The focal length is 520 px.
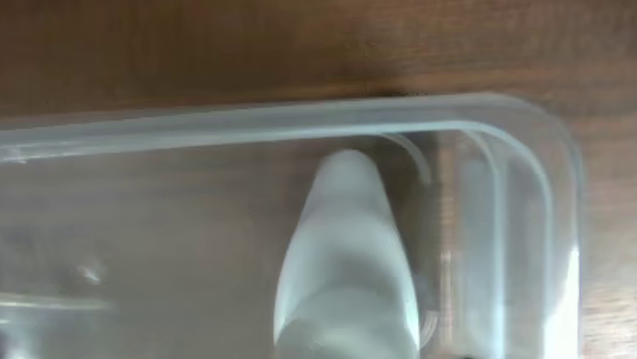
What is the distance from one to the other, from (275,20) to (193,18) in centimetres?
3.1

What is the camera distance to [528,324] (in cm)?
21.7

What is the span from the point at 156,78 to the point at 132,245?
0.07 metres

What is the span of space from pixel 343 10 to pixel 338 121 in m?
0.04

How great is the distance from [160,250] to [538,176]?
157 mm

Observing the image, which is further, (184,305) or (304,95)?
(184,305)

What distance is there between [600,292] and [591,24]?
0.10 meters

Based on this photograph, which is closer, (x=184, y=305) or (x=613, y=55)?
(x=613, y=55)

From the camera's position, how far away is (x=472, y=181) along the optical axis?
205 millimetres

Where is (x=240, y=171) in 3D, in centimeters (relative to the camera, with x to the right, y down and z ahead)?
(-3.1, -0.3, 21.0)

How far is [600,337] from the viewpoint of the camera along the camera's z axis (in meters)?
0.21

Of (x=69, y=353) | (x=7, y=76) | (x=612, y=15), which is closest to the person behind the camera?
(x=612, y=15)

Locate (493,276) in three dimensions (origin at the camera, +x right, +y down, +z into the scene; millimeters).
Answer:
(72, 40, 214)

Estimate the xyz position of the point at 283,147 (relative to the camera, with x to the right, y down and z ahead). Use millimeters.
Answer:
(-14, -12, 207)

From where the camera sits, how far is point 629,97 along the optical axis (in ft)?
0.63

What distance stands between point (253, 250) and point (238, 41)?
8.4 cm

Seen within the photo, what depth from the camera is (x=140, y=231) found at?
0.718ft

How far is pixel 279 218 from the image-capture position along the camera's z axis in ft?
0.70

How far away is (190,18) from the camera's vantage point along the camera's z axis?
19.9 centimetres

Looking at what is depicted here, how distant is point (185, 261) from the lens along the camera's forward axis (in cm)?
22.0

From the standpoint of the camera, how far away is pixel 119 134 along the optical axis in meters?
0.21

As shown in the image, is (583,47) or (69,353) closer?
(583,47)

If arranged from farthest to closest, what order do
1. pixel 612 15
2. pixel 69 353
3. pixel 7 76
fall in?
pixel 69 353 → pixel 7 76 → pixel 612 15
